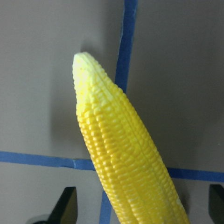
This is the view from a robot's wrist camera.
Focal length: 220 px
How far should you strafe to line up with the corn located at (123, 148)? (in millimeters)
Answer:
13 mm left
